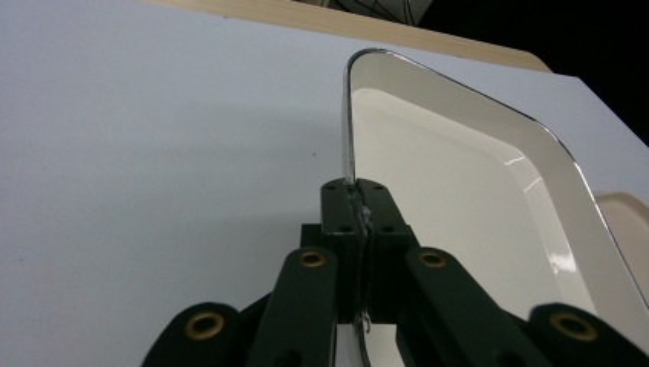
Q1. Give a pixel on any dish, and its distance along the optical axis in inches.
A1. column 459, row 199, 7 inches

